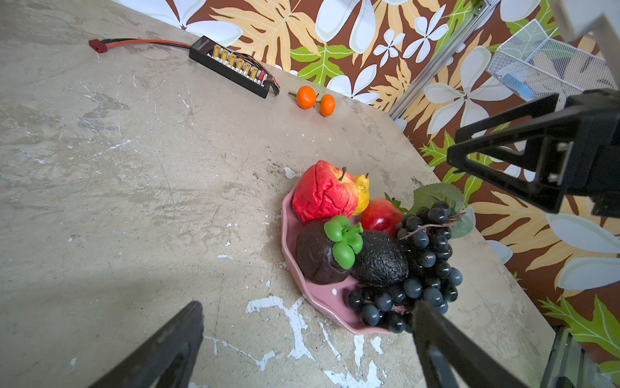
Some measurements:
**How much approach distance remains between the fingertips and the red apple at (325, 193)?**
It's 5.6 inches.

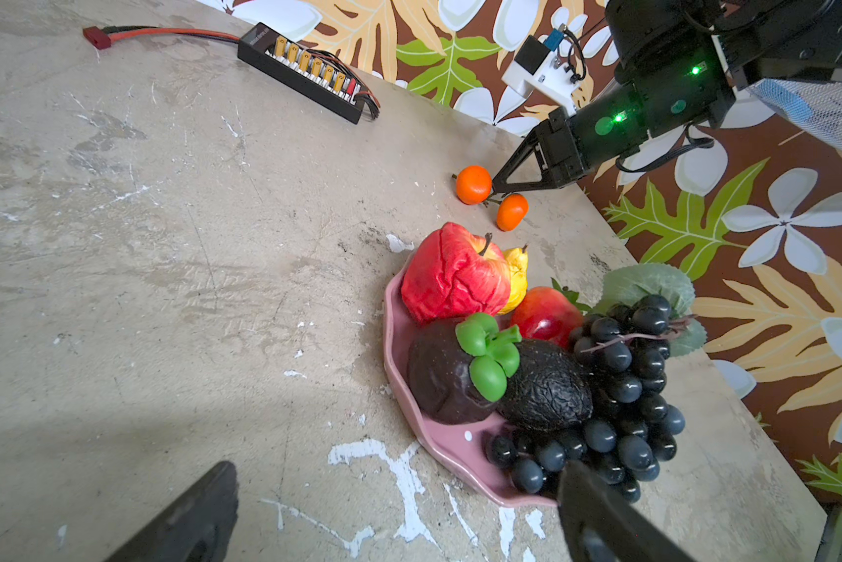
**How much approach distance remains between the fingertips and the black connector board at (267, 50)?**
It's 14.4 inches.

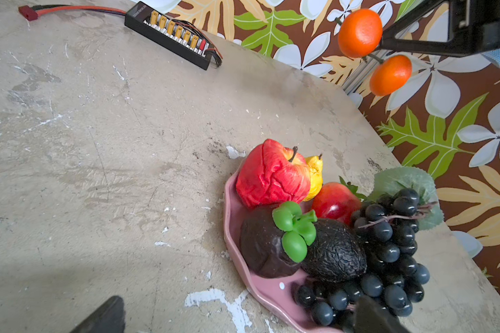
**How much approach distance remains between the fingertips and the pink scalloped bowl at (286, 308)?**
It's 3.1 inches.

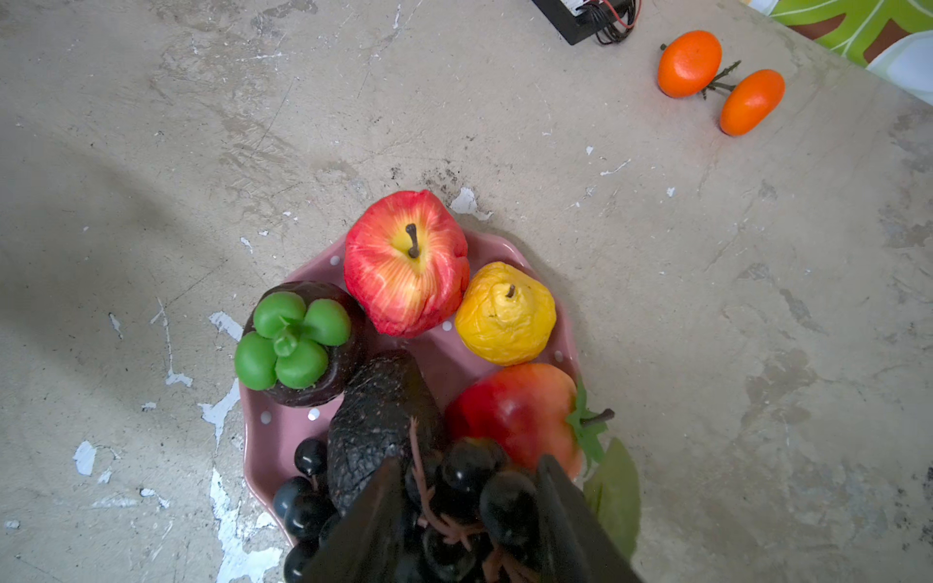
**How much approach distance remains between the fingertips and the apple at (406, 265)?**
It's 3.0 inches.

